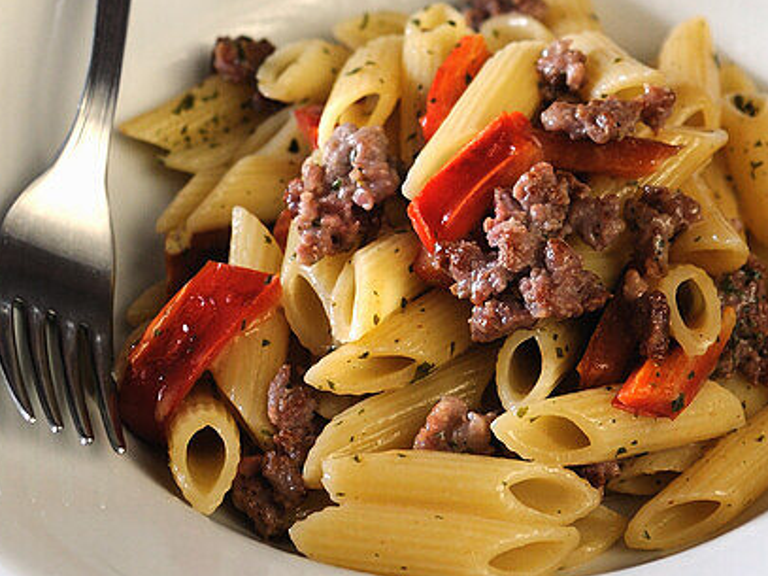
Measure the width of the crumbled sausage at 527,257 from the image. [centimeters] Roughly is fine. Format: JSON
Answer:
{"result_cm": 3}
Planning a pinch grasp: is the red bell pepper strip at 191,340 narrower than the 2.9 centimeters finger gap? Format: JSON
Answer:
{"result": true}
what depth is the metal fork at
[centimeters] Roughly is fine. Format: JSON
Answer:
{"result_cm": 56}
